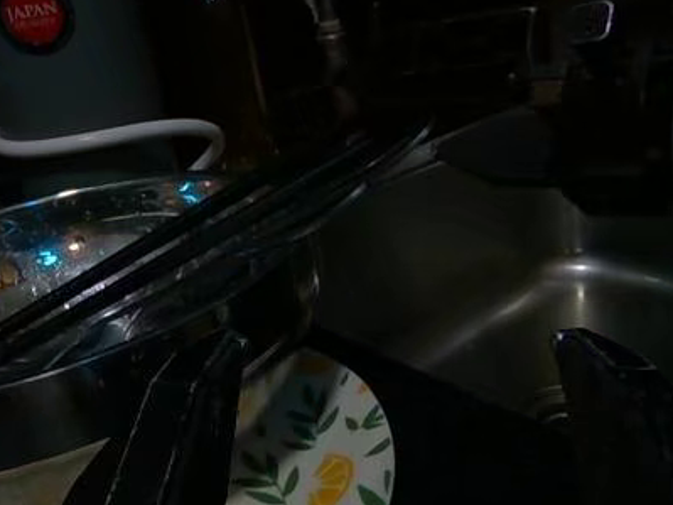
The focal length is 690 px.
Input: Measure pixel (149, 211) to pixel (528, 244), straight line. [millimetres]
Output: 557 millimeters or so.
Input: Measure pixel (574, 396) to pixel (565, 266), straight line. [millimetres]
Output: 703 millimeters or so.
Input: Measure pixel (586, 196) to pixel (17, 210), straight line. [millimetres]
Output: 221 millimeters or so.
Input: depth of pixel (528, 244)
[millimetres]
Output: 757 millimeters or so.
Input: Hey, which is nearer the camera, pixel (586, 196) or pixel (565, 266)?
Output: Pixel (586, 196), by the look of it.
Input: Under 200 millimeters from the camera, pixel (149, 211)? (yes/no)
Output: No
